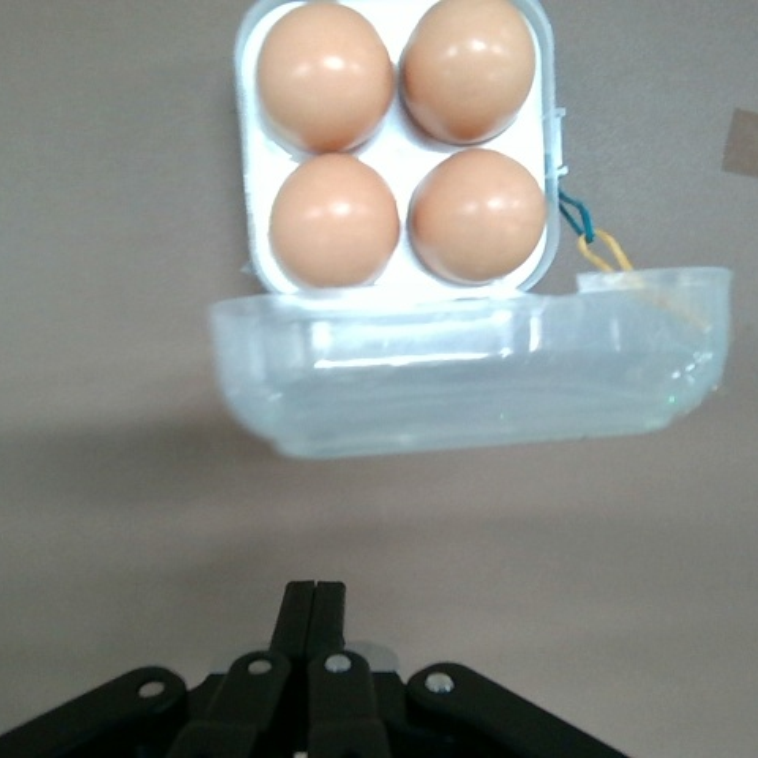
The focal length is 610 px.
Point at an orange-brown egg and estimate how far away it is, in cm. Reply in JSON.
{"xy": [326, 76], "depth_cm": 16.9}
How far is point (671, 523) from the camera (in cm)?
25.2
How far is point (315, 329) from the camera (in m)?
0.194
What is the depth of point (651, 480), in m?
0.249
